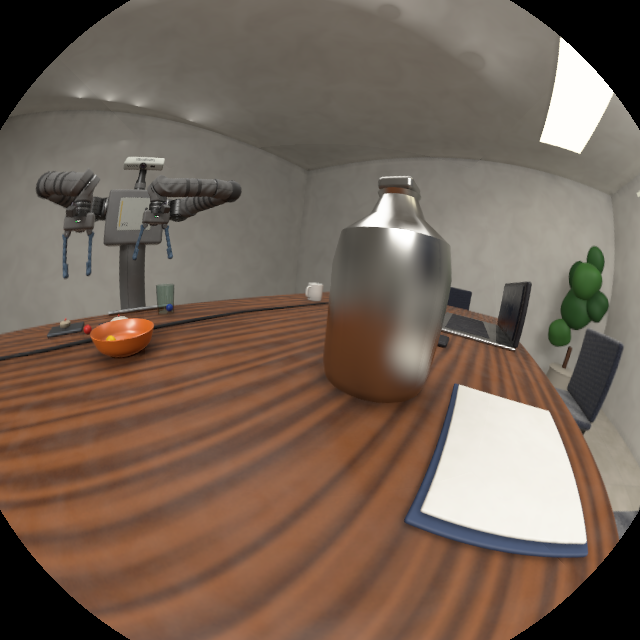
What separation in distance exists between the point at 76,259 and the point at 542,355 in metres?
6.216

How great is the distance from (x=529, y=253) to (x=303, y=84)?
349.6 cm

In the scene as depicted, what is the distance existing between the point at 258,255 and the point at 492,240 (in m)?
3.775

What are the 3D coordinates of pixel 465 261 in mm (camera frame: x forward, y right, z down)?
(2665, 2080, -836)

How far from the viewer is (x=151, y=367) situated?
35.3 centimetres

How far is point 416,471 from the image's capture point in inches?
8.20

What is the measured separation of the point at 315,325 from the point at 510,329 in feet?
2.894

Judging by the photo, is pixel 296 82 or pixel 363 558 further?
pixel 296 82

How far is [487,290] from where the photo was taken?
2.524 meters

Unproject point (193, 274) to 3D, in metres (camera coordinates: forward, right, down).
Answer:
(2.886, -1.856, -0.668)

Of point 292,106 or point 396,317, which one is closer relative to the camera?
point 396,317

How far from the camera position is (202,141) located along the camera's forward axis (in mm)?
2246

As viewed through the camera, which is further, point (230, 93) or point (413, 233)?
point (230, 93)

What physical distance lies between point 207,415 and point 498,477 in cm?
39.5

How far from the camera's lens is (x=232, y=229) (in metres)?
3.200

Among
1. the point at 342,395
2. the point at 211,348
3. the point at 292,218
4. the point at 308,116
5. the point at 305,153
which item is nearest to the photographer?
the point at 342,395

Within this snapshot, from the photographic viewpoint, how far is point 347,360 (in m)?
0.360

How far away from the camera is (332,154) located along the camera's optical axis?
3196 millimetres

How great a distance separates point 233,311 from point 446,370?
2.535ft

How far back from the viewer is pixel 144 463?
0.159 meters

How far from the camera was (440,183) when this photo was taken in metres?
2.636

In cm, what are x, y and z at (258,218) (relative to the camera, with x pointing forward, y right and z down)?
(352.6, -106.9, -176.4)

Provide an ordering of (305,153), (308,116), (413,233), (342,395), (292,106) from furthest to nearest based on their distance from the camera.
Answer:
1. (305,153)
2. (308,116)
3. (292,106)
4. (342,395)
5. (413,233)
